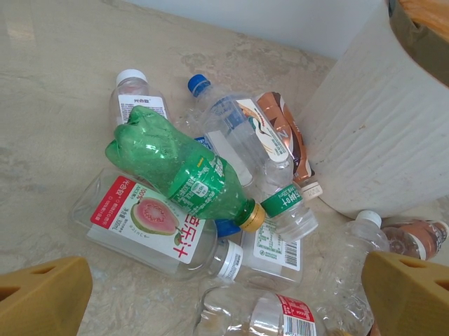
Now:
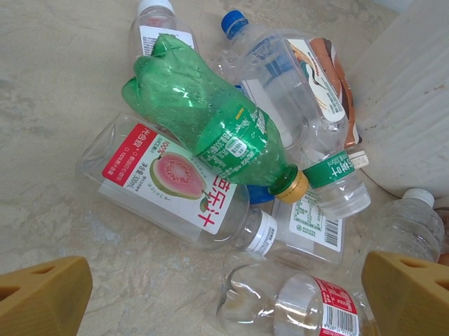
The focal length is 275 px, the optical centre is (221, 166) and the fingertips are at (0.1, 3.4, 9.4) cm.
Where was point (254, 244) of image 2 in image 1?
[223, 270]
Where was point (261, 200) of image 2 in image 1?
[229, 232]
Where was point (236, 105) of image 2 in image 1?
[197, 156]
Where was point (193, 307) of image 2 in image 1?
[174, 333]
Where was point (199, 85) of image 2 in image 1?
[166, 142]
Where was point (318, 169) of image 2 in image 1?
[272, 201]
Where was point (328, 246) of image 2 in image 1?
[289, 266]
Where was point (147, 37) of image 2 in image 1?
[125, 103]
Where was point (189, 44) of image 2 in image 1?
[160, 106]
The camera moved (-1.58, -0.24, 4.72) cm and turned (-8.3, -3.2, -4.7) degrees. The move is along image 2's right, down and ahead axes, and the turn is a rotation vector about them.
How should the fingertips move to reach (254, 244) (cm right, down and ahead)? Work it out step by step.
In image 1: (223, 270)
Lens distortion: small
Without the rotation = (223, 270) rotated by (8.3, 3.2, 4.7) degrees = (231, 227)
Shift in x = 231 − 254 = -23 px
Pixels from centre = 231 − 221 = 10 px
Depth = (focal length × move right − pixels from centre × move ahead) ÷ shift = (275 × (-1.58) − 10 × 4.72) ÷ (-23) = (-434.5 − 47.2) ÷ (-23) = -481.7 ÷ (-23) = 20.9 cm
Right of the camera = (x − centre x) × depth ÷ focal length = (254 − 221) × 20.9 ÷ 275 = 2.5 cm
Down from the camera = (y − centre y) × depth ÷ focal length = (244 − 166) × 20.9 ÷ 275 = 5.9 cm
Offset = (right, down, depth) − fingertips = (2.5, 5.9, 20.9) − (0.1, 3.4, 9.4) = (2.4, 2.5, 11.5) cm
Between the fingers? no
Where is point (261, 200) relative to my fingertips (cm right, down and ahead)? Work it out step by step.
In image 1: (229, 232)
Lens distortion: small
Without the rotation = (229, 232) rotated by (8.3, 3.2, 4.7) degrees = (240, 192)
Shift in x = 240 − 261 = -21 px
Pixels from centre = 240 − 221 = 19 px
Depth = (focal length × move right − pixels from centre × move ahead) ÷ shift = (275 × (-1.58) − 19 × 4.72) ÷ (-21) = (-434.5 − 89.68) ÷ (-21) = -524.18 ÷ (-21) = 25.0 cm
Right of the camera = (x − centre x) × depth ÷ focal length = (261 − 221) × 25.0 ÷ 275 = 3.6 cm
Down from the camera = (y − centre y) × depth ÷ focal length = (200 − 166) × 25.0 ÷ 275 = 3.1 cm
Offset = (right, down, depth) − fingertips = (3.6, 3.1, 25.0) − (0.1, 3.4, 9.4) = (3.5, -0.3, 15.6) cm
Between the fingers? no
